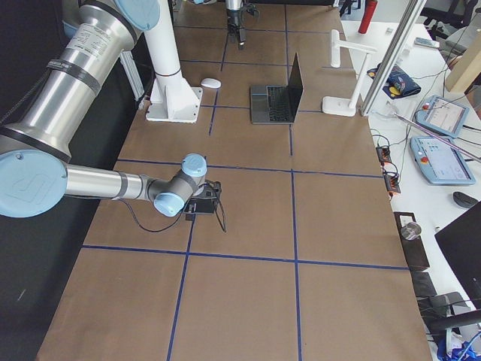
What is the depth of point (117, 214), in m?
1.115
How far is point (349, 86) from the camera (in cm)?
157.3
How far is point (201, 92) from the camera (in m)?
1.530
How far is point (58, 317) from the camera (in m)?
0.905
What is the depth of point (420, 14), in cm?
100.2
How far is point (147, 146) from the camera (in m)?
1.321
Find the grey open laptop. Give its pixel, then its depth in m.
(274, 104), 1.474 m
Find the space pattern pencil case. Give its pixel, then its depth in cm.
(398, 83), 172.7 cm
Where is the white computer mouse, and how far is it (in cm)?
(211, 83), 156.3 cm
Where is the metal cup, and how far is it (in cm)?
(410, 231), 108.1 cm
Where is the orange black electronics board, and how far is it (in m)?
(391, 180), 1.290 m
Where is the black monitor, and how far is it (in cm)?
(458, 243), 91.3 cm
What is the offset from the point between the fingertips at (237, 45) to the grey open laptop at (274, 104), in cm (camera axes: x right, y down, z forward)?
19.8, 26.7, 10.3
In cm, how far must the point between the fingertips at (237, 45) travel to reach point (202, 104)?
34.0
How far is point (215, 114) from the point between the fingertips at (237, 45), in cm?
35.2
